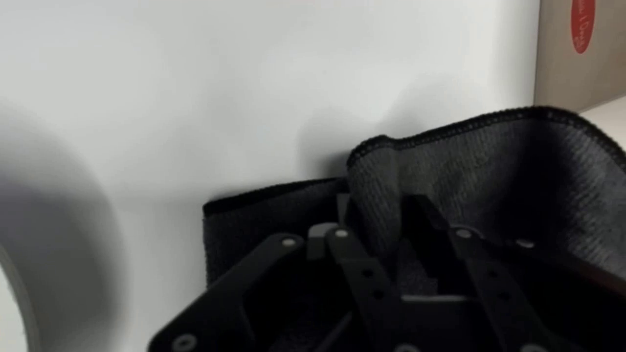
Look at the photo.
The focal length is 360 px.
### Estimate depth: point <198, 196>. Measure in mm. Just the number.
178

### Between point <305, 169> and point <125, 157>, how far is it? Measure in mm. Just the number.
89

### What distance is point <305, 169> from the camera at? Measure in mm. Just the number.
192

